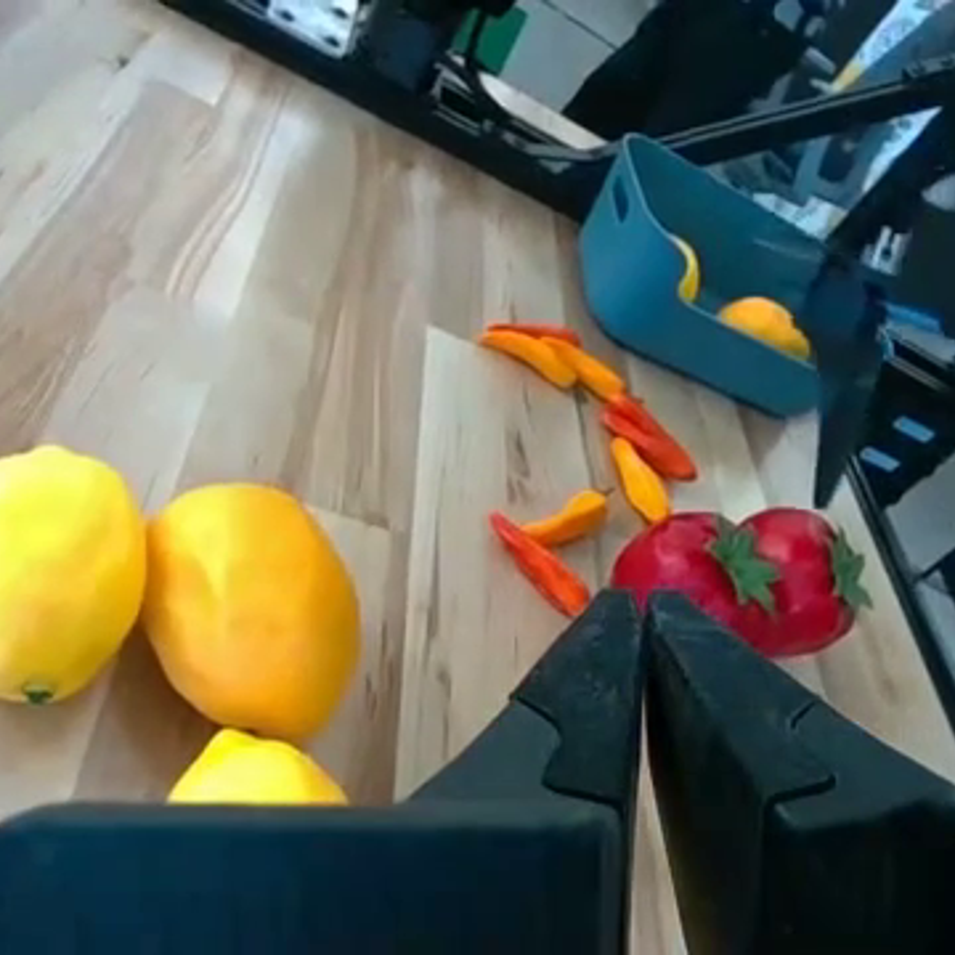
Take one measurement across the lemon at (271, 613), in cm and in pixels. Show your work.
Physical span: about 5.7 cm
Opposite edges: (144, 605), (359, 619)
Span in the image = sqrt((359 - 144)^2 + (619 - 605)^2) = 215 px
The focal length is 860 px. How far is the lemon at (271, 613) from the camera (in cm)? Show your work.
Depth = focal length * physical span / span in the image = 860 * 5.7 / 215 = 22.8 cm
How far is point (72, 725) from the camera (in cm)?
22.8
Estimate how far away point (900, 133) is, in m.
0.602
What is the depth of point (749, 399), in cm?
56.6
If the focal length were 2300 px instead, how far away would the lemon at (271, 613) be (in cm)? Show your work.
Depth = focal length * physical span / span in the image = 2300 * 5.7 / 215 = 61.0 cm
